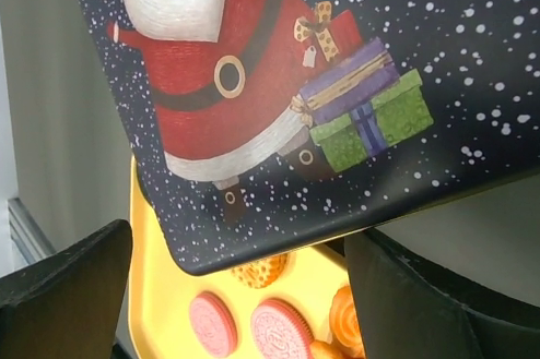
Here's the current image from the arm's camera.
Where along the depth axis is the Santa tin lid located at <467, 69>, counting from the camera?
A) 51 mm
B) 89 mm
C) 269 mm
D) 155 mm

B)

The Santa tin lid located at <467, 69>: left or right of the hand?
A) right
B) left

A)

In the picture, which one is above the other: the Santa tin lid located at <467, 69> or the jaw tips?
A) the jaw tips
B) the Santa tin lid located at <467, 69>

B)

